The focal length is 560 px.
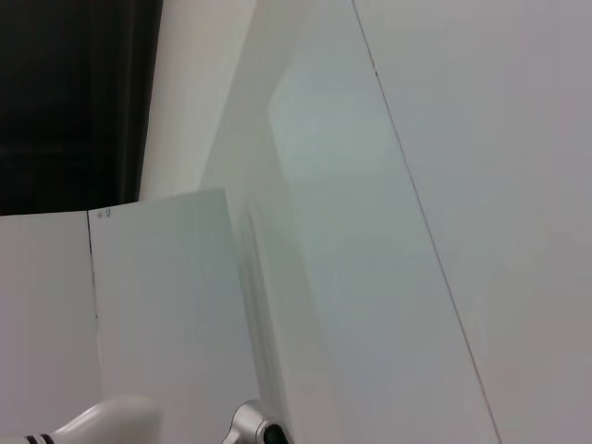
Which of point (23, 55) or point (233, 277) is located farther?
point (23, 55)

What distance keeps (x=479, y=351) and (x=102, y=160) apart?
4026 mm

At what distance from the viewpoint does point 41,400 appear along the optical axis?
1309 millimetres

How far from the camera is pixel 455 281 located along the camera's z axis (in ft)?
2.03

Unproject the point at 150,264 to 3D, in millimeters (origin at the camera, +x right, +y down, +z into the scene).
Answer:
(-393, 104, 1452)

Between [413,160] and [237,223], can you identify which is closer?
[413,160]

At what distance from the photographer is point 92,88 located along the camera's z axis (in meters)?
3.51

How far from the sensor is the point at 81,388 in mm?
1329

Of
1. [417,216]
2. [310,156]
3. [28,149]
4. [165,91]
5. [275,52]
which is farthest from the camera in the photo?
[28,149]

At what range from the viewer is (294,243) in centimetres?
114.2

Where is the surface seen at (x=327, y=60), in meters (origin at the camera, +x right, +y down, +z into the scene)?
(0.040, -0.255, 0.877)

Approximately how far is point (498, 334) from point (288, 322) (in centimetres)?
67.3

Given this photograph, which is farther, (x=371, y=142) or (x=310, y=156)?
(x=310, y=156)

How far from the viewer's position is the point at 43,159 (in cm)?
412.8

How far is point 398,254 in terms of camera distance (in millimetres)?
722

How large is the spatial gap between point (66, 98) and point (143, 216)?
2507 mm

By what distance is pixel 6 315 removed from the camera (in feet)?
4.50

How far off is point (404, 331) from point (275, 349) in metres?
0.61

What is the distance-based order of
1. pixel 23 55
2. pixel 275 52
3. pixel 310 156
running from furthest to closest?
pixel 23 55
pixel 275 52
pixel 310 156

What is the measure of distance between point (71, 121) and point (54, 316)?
2776 mm

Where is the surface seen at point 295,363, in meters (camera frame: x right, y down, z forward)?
(-0.014, 0.285, 1.146)

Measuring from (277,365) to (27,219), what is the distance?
2.538 feet

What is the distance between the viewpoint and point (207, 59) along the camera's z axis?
5.805 feet
